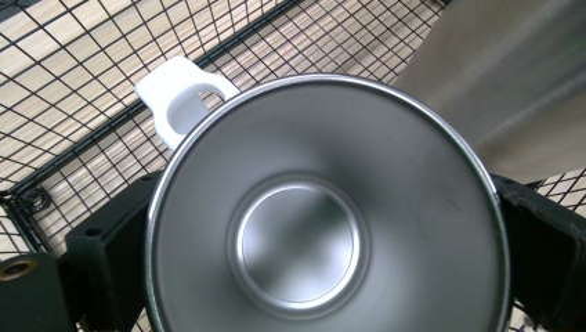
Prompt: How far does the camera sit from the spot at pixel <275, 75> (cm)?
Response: 20.8 centimetres

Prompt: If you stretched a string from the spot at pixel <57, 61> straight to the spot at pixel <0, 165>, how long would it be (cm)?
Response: 7.7 centimetres

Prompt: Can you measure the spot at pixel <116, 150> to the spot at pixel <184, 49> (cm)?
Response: 8.3 centimetres

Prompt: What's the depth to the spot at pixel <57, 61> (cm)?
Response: 20.5 centimetres

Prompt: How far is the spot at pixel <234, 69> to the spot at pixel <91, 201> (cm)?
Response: 12.3 centimetres

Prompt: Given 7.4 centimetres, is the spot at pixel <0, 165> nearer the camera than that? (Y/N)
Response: N

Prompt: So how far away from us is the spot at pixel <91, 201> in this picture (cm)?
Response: 18.1 centimetres

